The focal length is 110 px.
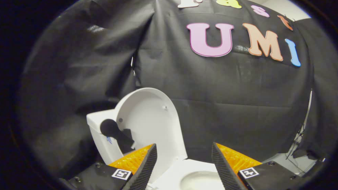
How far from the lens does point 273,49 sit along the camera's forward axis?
17.72 inches

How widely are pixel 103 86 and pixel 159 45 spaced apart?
0.477 m

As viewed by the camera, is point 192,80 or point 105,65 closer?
point 105,65

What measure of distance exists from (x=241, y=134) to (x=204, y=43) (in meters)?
0.730

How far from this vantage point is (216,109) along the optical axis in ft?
2.063

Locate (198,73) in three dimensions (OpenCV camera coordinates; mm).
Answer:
(176, -150, 653)

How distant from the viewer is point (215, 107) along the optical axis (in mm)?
630

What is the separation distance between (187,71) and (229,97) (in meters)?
0.324

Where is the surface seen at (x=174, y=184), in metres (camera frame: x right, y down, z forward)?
(0.001, 0.382, 0.286)

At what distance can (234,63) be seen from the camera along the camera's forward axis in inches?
22.65

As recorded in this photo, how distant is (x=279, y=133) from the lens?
48.1 centimetres

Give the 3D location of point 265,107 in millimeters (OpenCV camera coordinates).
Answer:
(611, 77, 520)

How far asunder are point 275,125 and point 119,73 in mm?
1110

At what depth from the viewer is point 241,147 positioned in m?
0.584

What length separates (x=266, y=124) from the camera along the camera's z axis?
0.517m

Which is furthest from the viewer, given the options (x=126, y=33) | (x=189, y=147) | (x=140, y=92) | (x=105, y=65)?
(x=189, y=147)

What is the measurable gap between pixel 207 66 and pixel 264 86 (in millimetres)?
405

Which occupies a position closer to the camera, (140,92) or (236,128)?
(140,92)

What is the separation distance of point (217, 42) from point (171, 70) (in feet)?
1.197

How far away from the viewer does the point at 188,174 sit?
1.107 feet

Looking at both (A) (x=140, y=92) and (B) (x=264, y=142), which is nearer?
(A) (x=140, y=92)

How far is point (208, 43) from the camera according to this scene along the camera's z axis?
2.008ft

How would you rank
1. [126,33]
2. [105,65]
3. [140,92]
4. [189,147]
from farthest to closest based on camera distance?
[189,147], [126,33], [105,65], [140,92]
